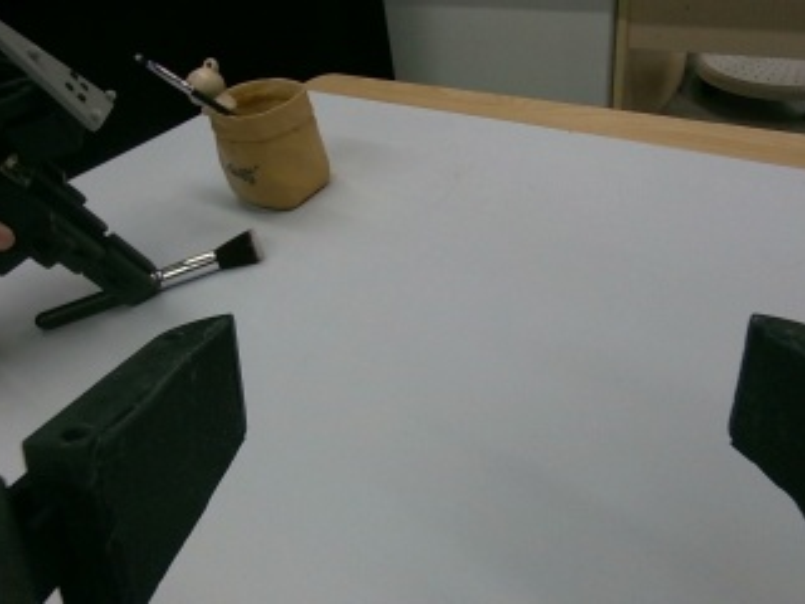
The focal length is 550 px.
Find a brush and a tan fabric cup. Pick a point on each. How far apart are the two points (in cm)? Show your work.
Brush: pixel (240, 252), depth ≈ 36.8 cm
Tan fabric cup: pixel (270, 144), depth ≈ 38.6 cm
Gap across the image ≈ 8.0 cm
Depth gap = 38.6 − 36.8 = 1.8 cm
Distance = √(gap across the image² + depth gap²) = √(8.0² + 1.8²) = 8.2 cm
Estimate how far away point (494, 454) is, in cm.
23.7
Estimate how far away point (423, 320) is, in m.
0.306
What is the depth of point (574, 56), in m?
1.453
